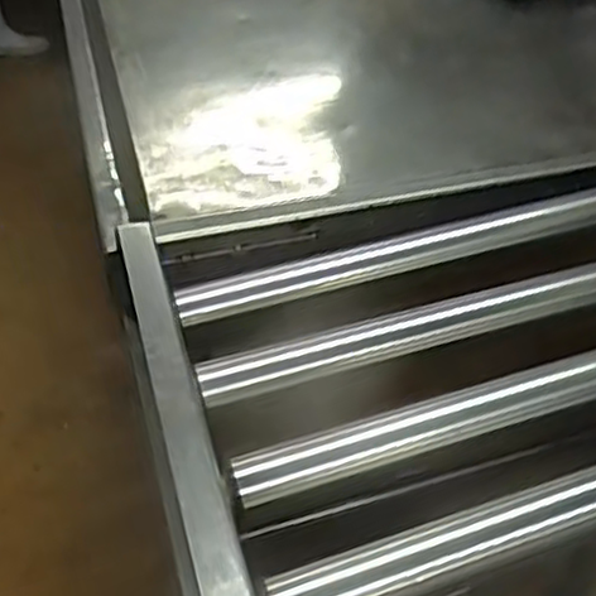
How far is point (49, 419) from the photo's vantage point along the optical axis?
72.52 inches

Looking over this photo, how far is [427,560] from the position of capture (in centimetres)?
54.8

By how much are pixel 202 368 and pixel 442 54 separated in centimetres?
63.9

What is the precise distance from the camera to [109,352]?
1898mm

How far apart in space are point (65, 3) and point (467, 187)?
0.635 m

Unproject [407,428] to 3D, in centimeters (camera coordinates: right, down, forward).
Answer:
(8.3, 9.9, 62.9)

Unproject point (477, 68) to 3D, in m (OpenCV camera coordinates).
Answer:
(0.241, -0.307, 1.091)

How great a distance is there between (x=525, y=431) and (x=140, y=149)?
0.574 meters

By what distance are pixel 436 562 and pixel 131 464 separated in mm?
1249

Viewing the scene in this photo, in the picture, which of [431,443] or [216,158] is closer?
[431,443]

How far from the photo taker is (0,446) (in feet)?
5.907

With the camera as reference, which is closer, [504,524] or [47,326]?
[504,524]

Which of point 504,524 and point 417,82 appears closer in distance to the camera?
point 504,524

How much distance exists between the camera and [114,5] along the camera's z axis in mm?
1272

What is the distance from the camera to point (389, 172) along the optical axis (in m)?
0.995

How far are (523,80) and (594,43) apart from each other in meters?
0.383

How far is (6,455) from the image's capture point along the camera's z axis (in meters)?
1.786

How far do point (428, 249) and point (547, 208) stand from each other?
0.130 meters

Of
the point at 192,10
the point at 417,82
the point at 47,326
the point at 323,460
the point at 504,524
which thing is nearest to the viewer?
the point at 504,524

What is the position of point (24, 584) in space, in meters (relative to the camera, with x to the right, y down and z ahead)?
(-0.465, 0.496, 1.562)

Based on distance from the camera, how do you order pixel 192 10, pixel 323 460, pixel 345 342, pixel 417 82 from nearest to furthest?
pixel 323 460 → pixel 345 342 → pixel 417 82 → pixel 192 10

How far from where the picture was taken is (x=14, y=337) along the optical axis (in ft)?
6.458

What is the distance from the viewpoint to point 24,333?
6.457 ft
